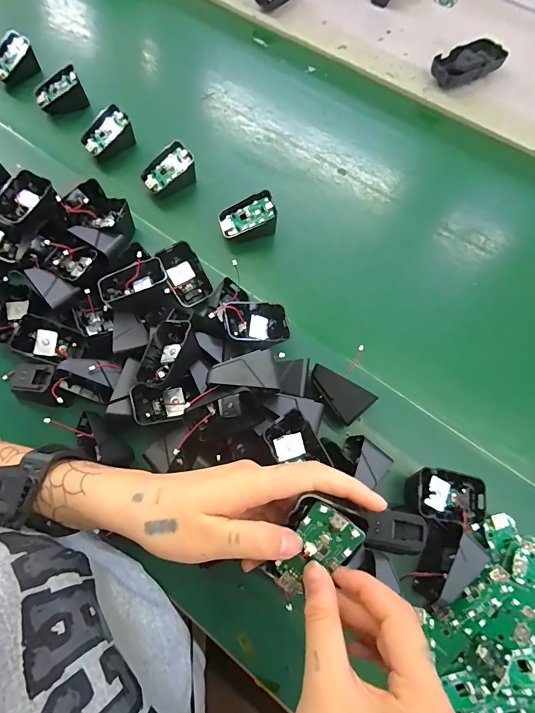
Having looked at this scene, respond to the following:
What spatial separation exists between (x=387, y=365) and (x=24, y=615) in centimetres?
45.9

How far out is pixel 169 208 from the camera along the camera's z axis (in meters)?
0.535

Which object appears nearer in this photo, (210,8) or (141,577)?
(141,577)

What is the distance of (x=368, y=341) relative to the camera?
535 mm

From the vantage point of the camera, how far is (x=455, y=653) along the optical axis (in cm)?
33.2

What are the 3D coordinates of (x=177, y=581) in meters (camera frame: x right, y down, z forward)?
(-0.087, 0.217, 0.370)

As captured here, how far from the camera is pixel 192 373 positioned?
0.395m

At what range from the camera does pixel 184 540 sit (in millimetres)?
222

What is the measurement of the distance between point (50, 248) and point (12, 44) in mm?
370

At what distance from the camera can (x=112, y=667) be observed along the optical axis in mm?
224

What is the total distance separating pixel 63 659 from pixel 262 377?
9.07 inches

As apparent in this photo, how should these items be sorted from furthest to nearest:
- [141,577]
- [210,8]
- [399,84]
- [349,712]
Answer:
[210,8], [399,84], [141,577], [349,712]

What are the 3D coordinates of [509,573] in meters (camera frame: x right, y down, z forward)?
(0.210, 0.190, 0.343)

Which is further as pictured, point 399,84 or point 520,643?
point 399,84

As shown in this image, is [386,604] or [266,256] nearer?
[386,604]

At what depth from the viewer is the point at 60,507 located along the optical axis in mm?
262

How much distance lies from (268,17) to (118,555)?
82.2 cm

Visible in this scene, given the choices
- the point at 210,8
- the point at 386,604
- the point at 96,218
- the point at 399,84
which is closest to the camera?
the point at 386,604

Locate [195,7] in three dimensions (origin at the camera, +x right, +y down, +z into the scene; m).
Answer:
(-0.131, -0.628, 0.737)

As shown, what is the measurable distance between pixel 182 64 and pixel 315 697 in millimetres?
973

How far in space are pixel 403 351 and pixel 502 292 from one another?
0.451 ft

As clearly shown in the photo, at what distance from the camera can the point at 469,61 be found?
587 mm

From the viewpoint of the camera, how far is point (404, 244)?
0.532 m
